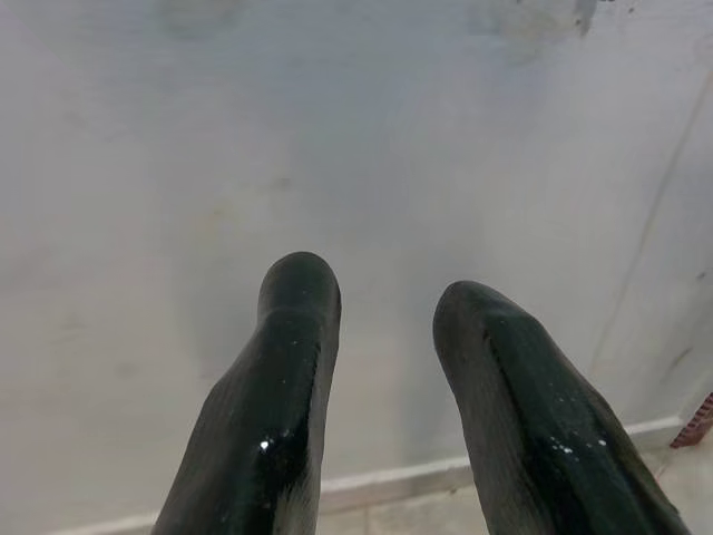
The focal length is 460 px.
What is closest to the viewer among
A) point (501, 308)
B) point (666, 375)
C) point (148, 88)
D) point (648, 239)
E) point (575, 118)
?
point (501, 308)

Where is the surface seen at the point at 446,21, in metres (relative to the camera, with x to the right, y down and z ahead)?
(0.077, -0.224, 0.404)

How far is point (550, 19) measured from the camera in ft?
1.38

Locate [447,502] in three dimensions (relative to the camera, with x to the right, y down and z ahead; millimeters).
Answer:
(168, 447, 868)

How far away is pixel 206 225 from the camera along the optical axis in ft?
1.56

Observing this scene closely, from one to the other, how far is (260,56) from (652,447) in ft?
3.46

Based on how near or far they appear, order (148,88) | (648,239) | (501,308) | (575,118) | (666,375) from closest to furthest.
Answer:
(501,308) → (148,88) → (575,118) → (648,239) → (666,375)

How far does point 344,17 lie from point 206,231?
25.0cm

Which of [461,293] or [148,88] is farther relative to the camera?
[148,88]

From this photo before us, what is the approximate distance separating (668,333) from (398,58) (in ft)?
2.26

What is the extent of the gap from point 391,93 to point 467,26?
0.09m

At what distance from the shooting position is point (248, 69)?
395 mm

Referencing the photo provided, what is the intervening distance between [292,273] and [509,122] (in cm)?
44.3

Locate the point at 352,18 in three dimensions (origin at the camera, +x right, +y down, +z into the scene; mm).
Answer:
(-7, -218, 388)

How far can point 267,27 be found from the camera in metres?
0.38

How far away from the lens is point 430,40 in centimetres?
41.1

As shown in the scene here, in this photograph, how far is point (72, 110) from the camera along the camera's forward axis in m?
0.39

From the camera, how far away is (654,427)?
91.6 centimetres

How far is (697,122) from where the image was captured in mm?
513

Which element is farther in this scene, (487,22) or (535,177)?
(535,177)

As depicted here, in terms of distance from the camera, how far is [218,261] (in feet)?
1.65

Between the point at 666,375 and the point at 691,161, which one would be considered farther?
the point at 666,375

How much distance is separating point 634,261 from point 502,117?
32.4 centimetres
